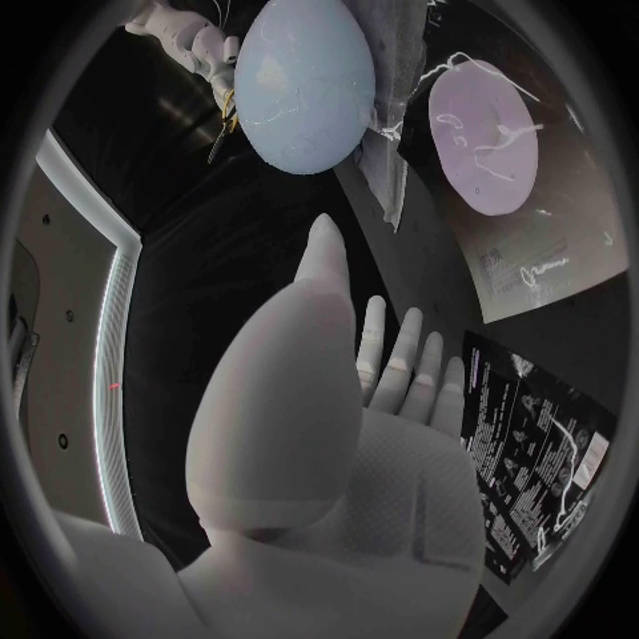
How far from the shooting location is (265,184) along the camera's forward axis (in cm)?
94.1

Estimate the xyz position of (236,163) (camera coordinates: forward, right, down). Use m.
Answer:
(1.027, -0.605, -0.903)

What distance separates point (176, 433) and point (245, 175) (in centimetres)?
128.3

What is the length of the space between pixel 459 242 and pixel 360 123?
15.1 centimetres

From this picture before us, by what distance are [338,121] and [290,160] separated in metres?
0.072

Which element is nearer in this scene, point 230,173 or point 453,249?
point 453,249

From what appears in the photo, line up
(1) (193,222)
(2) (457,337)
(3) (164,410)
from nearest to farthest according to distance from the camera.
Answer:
(2) (457,337)
(3) (164,410)
(1) (193,222)

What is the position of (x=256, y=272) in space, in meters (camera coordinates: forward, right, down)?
(0.801, -0.301, -0.181)

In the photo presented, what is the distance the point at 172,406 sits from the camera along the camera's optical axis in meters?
0.694

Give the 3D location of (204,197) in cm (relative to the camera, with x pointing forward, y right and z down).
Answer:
(103.8, -84.6, -71.4)

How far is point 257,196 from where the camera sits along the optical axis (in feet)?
3.046

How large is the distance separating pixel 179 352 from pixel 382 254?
0.991 metres

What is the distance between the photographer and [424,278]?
0.721ft

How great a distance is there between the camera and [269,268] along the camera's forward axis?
795 mm

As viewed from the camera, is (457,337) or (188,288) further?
(188,288)

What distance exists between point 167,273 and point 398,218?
4.412ft

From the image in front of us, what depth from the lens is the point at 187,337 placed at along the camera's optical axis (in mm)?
778

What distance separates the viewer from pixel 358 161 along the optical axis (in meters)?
0.279

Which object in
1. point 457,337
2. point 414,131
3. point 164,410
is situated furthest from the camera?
point 164,410

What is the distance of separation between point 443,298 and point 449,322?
0.024 m

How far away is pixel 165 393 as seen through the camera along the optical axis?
0.717 metres

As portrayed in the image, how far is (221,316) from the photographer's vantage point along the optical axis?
774mm

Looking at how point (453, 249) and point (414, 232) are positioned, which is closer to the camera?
point (453, 249)
